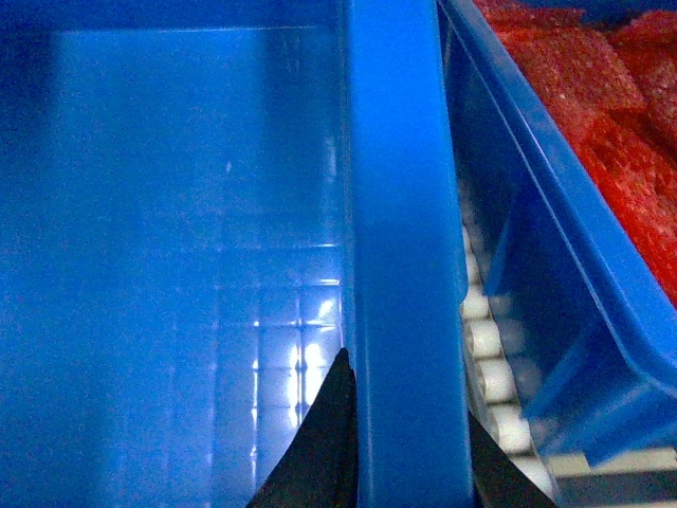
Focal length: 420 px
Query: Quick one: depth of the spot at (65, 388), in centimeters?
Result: 21.5cm
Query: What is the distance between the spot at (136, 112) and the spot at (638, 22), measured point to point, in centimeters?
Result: 53.2cm
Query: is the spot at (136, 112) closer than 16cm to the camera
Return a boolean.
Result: false
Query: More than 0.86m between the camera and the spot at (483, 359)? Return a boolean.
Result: false
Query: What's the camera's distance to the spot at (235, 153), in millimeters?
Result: 255mm
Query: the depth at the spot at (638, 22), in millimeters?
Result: 472mm
